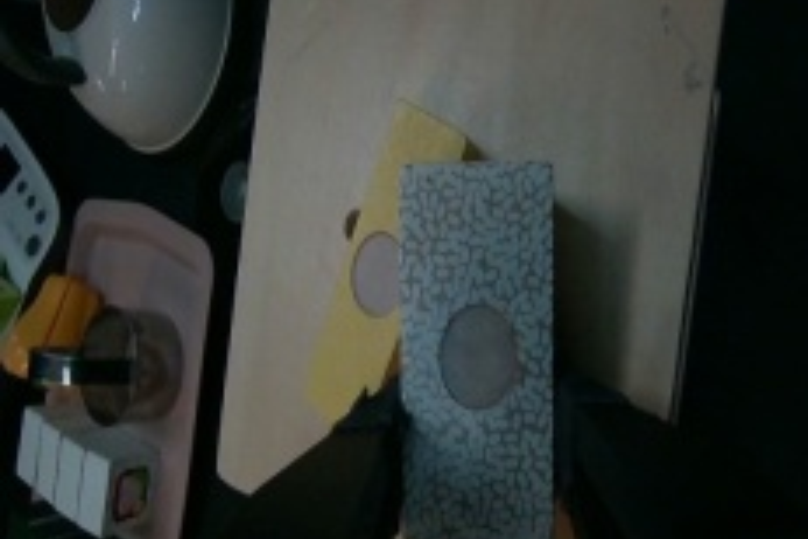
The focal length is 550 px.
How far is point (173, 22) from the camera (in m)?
0.311
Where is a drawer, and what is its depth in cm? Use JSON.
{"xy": [645, 96], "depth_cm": 14.4}
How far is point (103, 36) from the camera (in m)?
0.304
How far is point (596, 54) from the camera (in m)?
0.149
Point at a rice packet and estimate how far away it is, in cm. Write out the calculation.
Pixel: (477, 341)
Endpoints: (404, 357), (551, 356)
Size in pixels = sqrt((551 - 404)^2 + (357 - 356)^2) = 147 px
True size: about 3.3 cm
Distance from the camera = focal length * true size / size in pixels = 550 * 3.3 / 147 = 12.3 cm
